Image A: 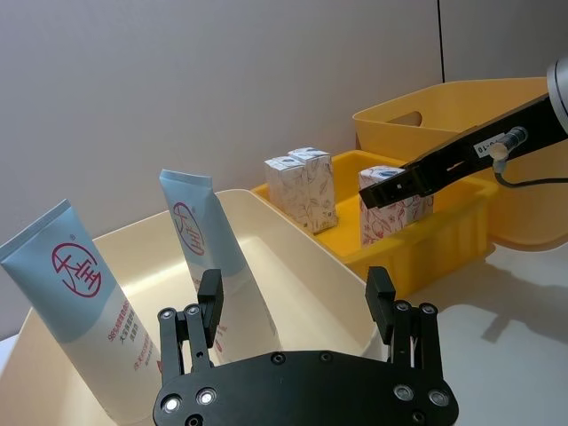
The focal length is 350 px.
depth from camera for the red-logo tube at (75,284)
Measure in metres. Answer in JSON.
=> {"result_m": 0.21}
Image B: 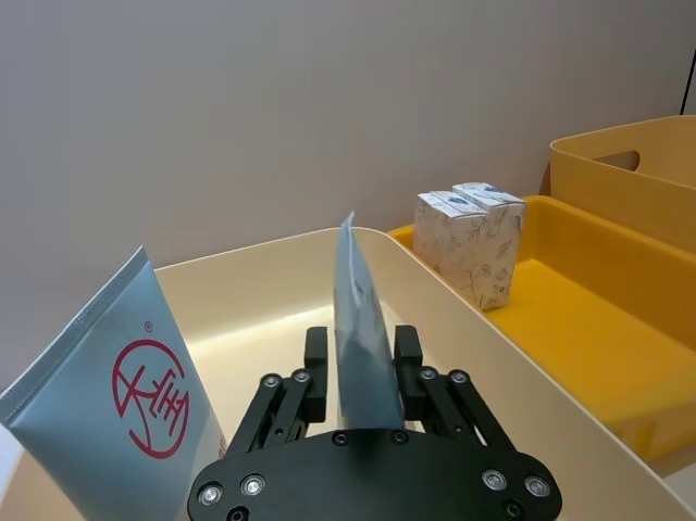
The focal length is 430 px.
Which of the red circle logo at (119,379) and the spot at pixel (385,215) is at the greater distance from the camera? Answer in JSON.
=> {"result": "spot at pixel (385,215)"}
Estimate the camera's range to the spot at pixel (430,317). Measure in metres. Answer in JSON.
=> {"result_m": 0.32}
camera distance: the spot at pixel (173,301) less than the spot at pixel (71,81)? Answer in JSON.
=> {"result": false}
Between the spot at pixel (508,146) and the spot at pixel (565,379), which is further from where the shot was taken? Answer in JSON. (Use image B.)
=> {"result": "spot at pixel (508,146)"}
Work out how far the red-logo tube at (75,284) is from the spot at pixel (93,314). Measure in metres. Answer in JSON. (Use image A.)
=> {"result_m": 0.02}
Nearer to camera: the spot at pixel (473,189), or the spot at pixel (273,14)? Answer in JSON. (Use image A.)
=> {"result": "spot at pixel (473,189)"}
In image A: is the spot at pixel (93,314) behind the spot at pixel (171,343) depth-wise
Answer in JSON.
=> {"result": true}
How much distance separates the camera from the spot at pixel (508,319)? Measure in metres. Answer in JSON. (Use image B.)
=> {"result_m": 0.37}
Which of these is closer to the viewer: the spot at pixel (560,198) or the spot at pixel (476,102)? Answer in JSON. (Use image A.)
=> {"result": "spot at pixel (560,198)"}
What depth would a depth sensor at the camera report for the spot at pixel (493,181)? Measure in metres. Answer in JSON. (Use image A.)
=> {"result_m": 0.32}
